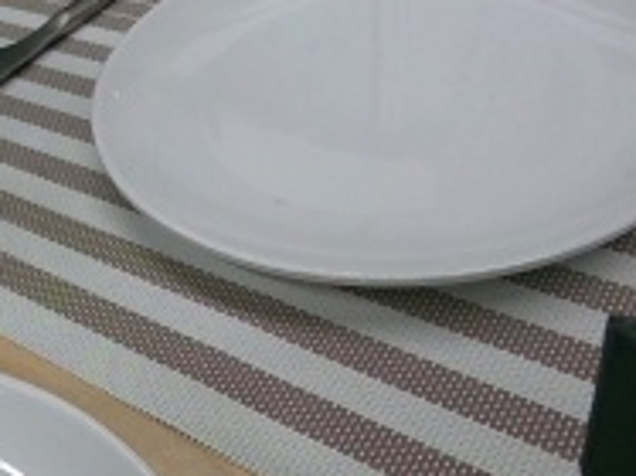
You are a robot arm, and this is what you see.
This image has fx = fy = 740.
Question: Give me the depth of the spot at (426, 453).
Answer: approx. 17.4 centimeters

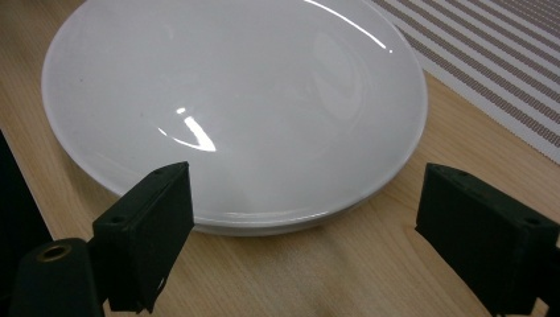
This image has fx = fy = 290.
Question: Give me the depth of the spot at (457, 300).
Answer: approx. 13.0 centimeters

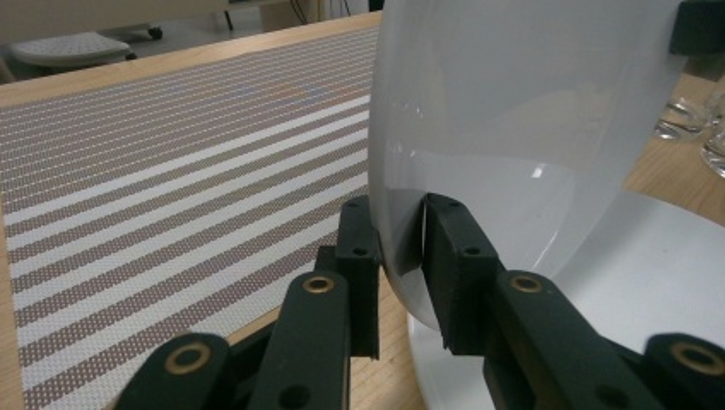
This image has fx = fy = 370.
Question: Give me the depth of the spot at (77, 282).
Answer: approx. 18.8 centimeters

